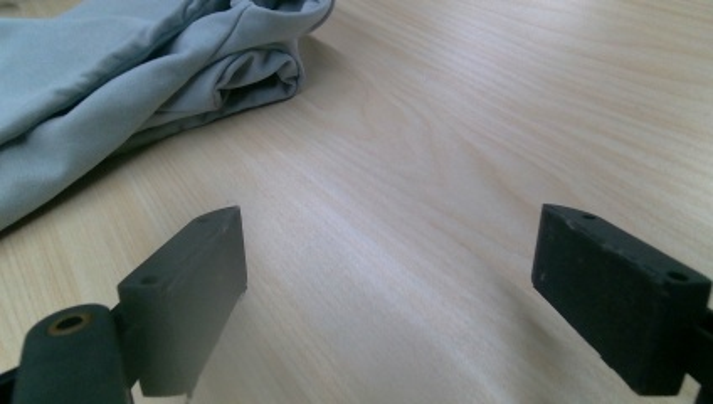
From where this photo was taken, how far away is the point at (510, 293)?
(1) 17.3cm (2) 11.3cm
2
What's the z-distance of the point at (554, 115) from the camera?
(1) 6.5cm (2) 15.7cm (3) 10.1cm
2
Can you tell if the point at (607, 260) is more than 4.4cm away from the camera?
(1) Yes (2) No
1
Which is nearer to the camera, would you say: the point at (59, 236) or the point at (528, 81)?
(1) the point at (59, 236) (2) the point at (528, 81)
1
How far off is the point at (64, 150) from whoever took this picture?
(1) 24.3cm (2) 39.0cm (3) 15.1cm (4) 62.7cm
3
